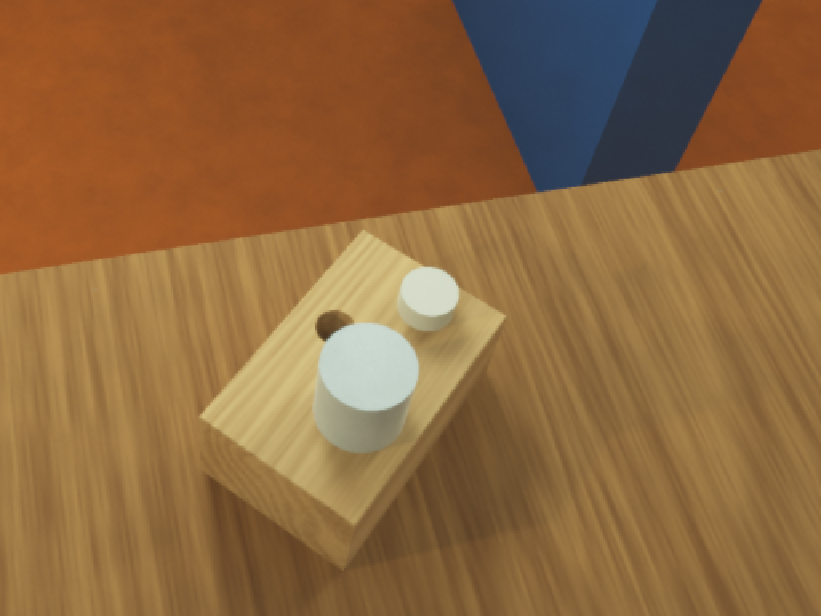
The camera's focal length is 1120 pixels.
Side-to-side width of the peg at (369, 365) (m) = 0.038
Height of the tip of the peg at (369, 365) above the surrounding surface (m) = 0.037
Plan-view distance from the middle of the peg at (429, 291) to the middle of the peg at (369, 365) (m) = 0.060
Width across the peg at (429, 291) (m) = 0.025
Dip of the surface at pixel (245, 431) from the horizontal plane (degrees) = 0
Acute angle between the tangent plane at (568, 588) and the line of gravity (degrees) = 90
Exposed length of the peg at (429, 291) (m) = 0.013
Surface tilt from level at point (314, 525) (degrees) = 90
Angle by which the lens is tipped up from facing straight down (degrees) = 34
